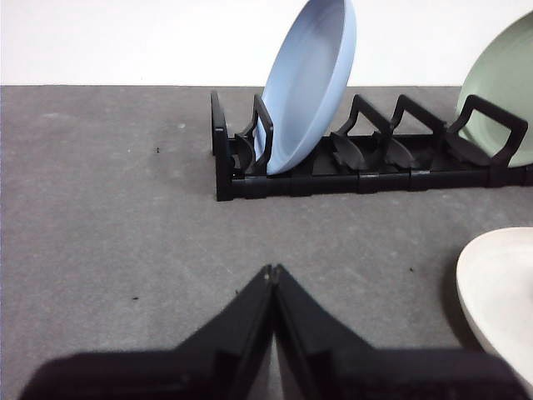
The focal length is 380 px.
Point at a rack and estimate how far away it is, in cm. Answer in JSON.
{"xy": [384, 160], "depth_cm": 42.7}
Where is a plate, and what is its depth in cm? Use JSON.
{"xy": [310, 74], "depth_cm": 42.1}
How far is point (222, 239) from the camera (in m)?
0.332
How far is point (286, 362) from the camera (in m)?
0.098
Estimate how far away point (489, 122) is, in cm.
50.1
